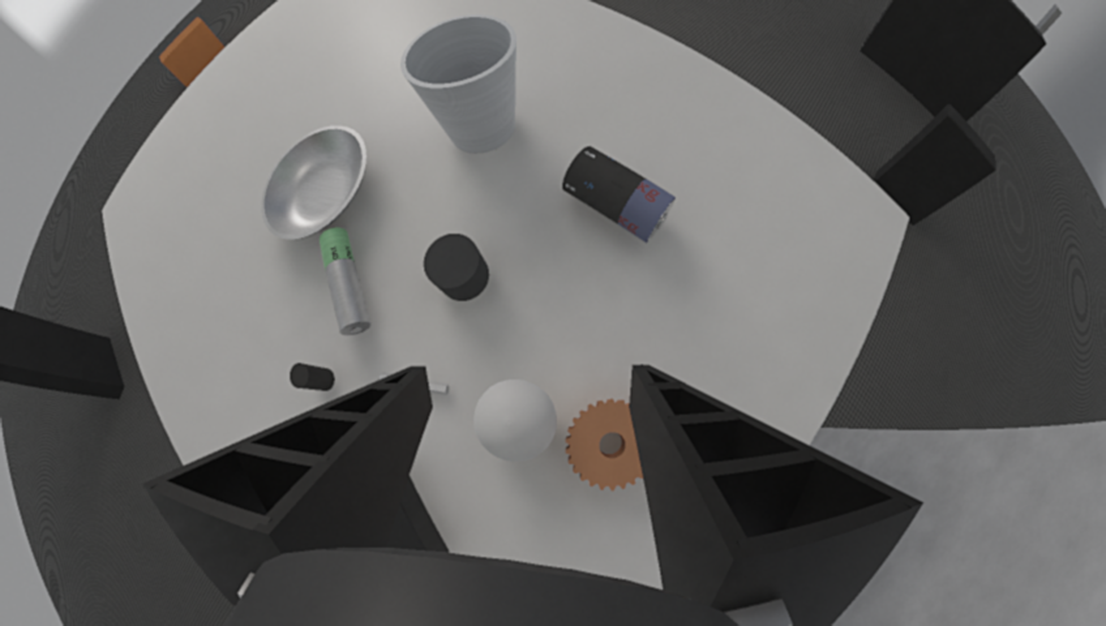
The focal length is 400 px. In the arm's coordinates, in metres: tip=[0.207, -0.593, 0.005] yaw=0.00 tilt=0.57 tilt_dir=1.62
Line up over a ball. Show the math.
Ball: pixel (515, 420)
Where the gripper would land: (546, 394)
Offset right in the image ≈ -0.013 m
Offset up in the image ≈ -0.013 m
Image right, in the arm's axes = (cos(yaw), sin(yaw)) = (cos(0.00), sin(0.00)) = (1.000, 0.000)
Image up, in the arm's axes = (-sin(yaw), cos(yaw)) = (0.000, 1.000)
Move = offset right × image right + offset up × image up = -0.013 × (1.000, 0.000) + (-0.013) × (0.000, 1.000) = (-0.013, -0.013) m
New position = tip + move = (0.207, -0.593) + (-0.013, -0.013) = (0.194, -0.606) m
Distance to move = √((-0.013)² + (-0.013)²) = 0.018 m
Lined up already (within 0.02 m)? 0.018 < 0.02, so yes
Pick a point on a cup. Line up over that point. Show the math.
Cup: pixel (461, 58)
Where the gripper would land: (546, 394)
Offset right in the image ≈ -0.056 m
Offset up in the image ≈ 0.213 m
Image right, in the arm's axes = (cos(yaw), sin(yaw)) = (cos(0.00), sin(0.00)) = (1.000, 0.000)
Image up, in the arm's axes = (-sin(yaw), cos(yaw)) = (0.000, 1.000)
Move = offset right × image right + offset up × image up = -0.056 × (1.000, 0.000) + 0.213 × (0.000, 1.000) = (-0.056, 0.213) m
New position = tip + move = (0.207, -0.593) + (-0.056, 0.213) = (0.151, -0.380) m
Distance to move = √((-0.056)² + 0.213²) = 0.220 m
Lined up already (within 0.02 m)? 0.220 ≥ 0.02, so no
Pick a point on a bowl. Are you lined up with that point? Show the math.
Bowl: pixel (313, 181)
Where the gripper would land: (546, 394)
Offset right in the image ≈ -0.183 m
Offset up in the image ≈ 0.154 m
Image right, in the arm's axes = (cos(yaw), sin(yaw)) = (cos(0.00), sin(0.00)) = (1.000, 0.000)
Image up, in the arm's axes = (-sin(yaw), cos(yaw)) = (0.000, 1.000)
Move = offset right × image right + offset up × image up = -0.183 × (1.000, 0.000) + 0.154 × (0.000, 1.000) = (-0.183, 0.154) m
New position = tip + move = (0.207, -0.593) + (-0.183, 0.154) = (0.024, -0.439) m
Distance to move = √((-0.183)² + 0.154²) = 0.239 m
Lined up (within 0.02 m)? 0.239 ≥ 0.02, so no
